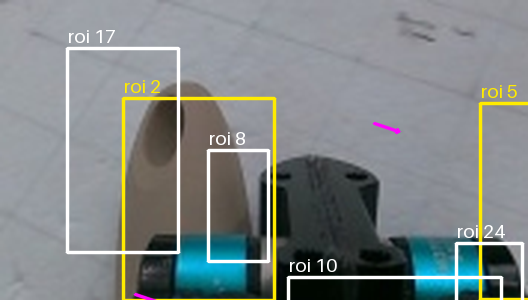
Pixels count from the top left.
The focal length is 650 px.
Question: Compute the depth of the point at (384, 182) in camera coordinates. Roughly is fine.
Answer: 117 millimeters.

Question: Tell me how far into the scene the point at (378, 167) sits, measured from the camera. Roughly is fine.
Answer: 119 millimeters.

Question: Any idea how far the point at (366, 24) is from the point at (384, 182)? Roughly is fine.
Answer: 37 millimeters.

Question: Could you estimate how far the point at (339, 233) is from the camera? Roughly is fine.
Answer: 77 millimeters.

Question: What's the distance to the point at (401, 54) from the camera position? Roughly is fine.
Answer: 131 millimeters.

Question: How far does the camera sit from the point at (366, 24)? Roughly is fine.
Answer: 136 millimeters.

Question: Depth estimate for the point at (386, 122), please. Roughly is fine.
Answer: 123 millimeters.

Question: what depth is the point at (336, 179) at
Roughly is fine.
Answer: 91 millimeters.

